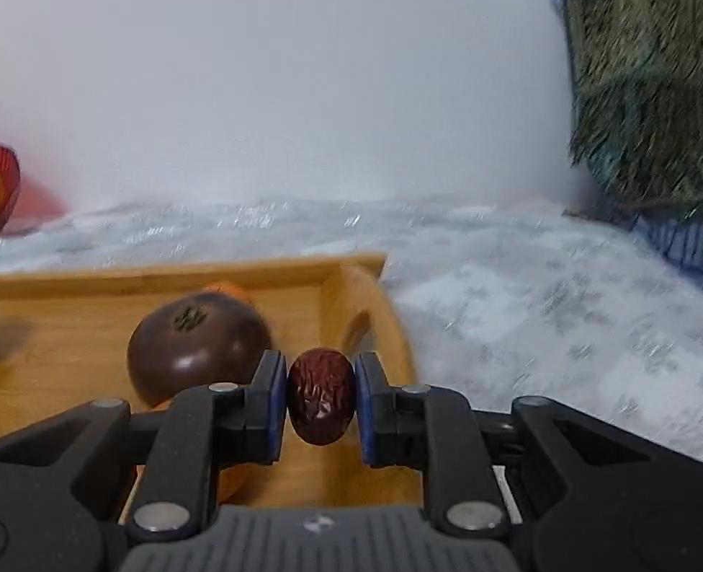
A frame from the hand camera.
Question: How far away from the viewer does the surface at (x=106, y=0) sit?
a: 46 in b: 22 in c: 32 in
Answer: b

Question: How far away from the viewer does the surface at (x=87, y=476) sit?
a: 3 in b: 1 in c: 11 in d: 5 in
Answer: a

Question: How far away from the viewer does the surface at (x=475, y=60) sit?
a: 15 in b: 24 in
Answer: b

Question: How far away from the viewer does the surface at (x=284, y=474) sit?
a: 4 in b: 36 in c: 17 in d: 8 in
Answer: d

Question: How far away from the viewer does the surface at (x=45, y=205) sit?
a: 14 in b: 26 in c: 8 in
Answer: b

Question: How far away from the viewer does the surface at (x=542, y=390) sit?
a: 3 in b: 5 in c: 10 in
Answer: c

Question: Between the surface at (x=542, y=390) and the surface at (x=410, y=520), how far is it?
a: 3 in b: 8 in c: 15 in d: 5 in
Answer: b

